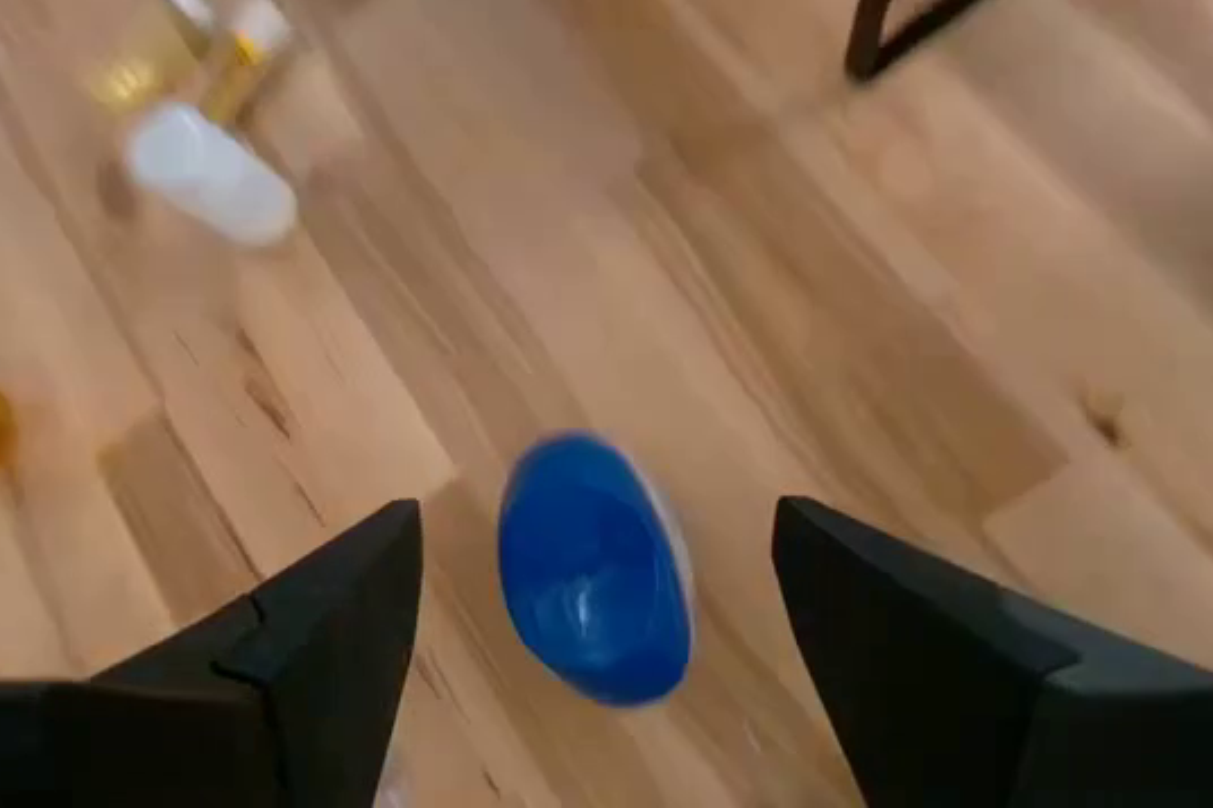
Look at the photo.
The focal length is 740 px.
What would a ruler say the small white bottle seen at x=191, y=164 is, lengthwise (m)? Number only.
0.066
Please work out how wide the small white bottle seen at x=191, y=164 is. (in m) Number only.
0.032
